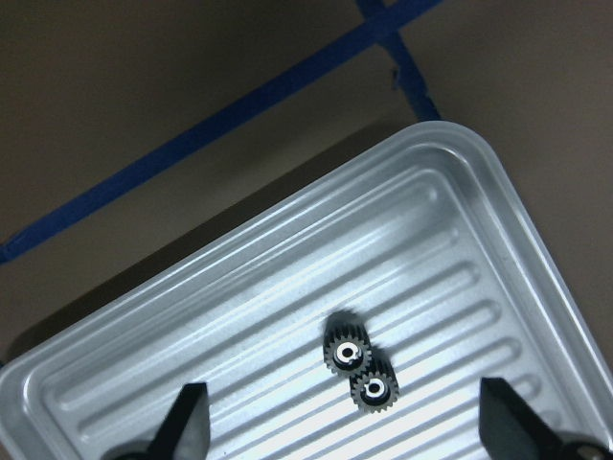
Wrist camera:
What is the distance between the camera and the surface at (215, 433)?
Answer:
The depth is 21.6 cm.
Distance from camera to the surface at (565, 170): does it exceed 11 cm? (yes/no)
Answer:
yes
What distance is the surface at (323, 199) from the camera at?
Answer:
19.6 cm from the camera.
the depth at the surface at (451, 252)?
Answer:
Roughly 19.8 cm from the viewpoint.
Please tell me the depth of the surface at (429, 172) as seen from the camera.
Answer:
Close to 19.3 cm.
